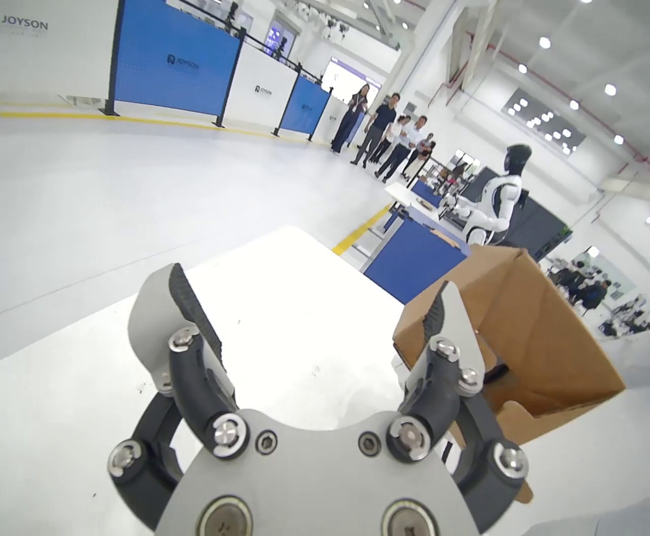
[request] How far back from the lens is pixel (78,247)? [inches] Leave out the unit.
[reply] 44.1
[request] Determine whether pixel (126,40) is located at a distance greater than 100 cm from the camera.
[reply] yep
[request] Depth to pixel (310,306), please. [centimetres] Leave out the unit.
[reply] 55.9
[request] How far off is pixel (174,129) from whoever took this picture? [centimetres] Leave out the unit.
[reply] 256.0
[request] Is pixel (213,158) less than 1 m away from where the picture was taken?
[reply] nope
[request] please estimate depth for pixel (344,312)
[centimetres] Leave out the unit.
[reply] 60.1
